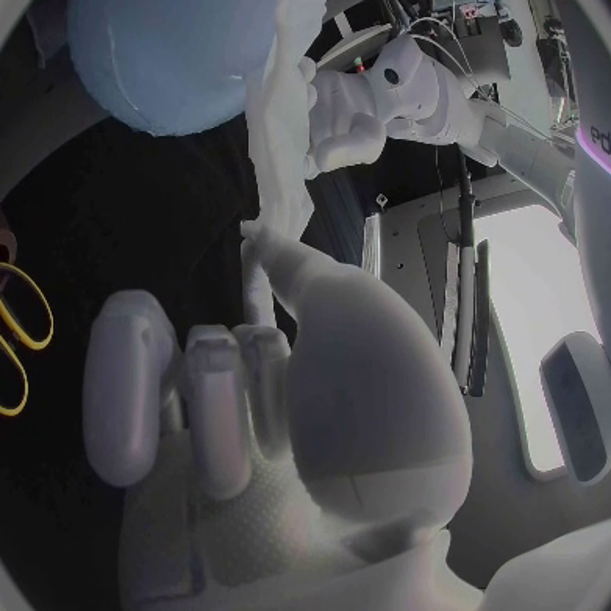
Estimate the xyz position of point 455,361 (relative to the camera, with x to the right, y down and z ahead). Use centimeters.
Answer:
(40.3, 12.0, 47.4)

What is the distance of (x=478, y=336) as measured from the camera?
455 millimetres

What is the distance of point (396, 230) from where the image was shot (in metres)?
2.427

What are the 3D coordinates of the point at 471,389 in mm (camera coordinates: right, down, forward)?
(427, 173, 427)

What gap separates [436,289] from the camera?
1739 millimetres

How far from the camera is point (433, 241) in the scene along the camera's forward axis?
2.042 metres

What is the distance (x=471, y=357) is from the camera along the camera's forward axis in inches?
17.88

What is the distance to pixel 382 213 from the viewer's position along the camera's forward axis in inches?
108.21

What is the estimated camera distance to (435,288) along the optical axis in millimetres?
1751

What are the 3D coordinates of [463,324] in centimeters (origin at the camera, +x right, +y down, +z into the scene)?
(43.7, 4.1, 48.6)

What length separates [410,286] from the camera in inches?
74.93

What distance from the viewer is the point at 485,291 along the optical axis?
0.465 metres
